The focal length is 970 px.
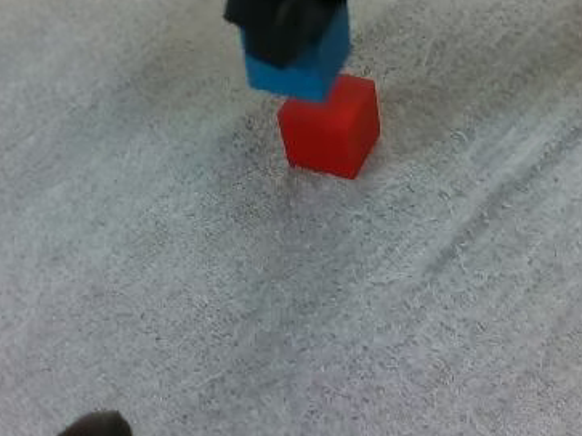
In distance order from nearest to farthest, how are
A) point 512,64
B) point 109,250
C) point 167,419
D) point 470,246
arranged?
point 167,419
point 470,246
point 109,250
point 512,64

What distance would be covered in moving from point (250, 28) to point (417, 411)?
181 millimetres

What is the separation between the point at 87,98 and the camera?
595 mm

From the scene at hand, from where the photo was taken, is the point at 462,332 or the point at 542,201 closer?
the point at 462,332

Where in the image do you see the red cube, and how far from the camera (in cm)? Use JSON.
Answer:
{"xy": [329, 127], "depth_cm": 49.2}

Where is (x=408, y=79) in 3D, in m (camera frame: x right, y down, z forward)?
(0.068, -0.081, 0.564)

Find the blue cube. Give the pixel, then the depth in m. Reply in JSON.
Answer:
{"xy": [302, 64], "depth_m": 0.444}

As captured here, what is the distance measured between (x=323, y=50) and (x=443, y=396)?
0.165 meters

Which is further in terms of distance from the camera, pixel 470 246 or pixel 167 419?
pixel 470 246

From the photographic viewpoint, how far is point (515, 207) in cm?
49.2

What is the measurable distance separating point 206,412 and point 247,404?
0.019 meters

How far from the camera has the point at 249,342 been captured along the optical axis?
18.39 inches

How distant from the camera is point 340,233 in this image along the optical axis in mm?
500

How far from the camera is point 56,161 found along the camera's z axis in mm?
565

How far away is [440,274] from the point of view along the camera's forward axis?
0.473m

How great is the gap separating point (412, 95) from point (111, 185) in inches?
6.89

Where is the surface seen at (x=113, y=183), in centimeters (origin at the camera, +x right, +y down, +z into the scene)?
(-9.6, -1.9, 54.7)

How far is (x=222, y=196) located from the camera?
52.8 cm

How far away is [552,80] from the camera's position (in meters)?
0.546
